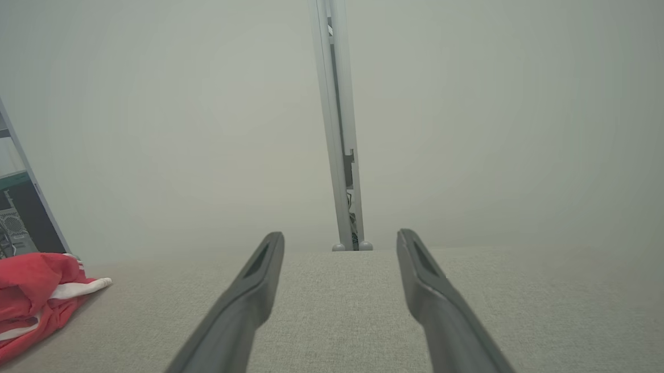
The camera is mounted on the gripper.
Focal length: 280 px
Using depth, how far is point (97,49) from point (596,264)? (in m)
1.102
Using depth, how far is point (609,269) from point (34,124)? (in m)
1.330
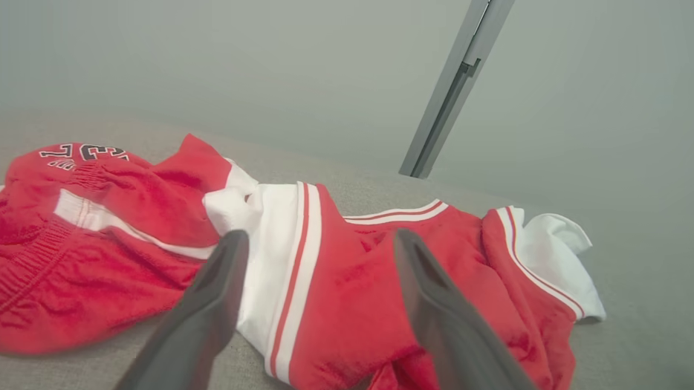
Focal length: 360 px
Using depth, how far is point (250,163) from the garment seen at (340,278)? (in m)
0.207
Using depth, how far is point (15,337) from point (225,298)? (in m)
0.144
